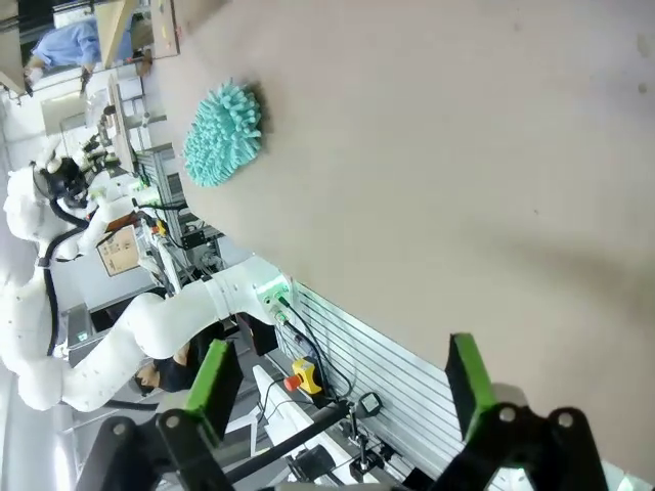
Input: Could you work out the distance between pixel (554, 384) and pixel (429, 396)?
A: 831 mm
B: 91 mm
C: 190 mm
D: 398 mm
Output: D
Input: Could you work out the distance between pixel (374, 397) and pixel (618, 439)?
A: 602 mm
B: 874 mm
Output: A
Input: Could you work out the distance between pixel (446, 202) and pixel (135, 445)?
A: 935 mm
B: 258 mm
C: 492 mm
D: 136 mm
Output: B
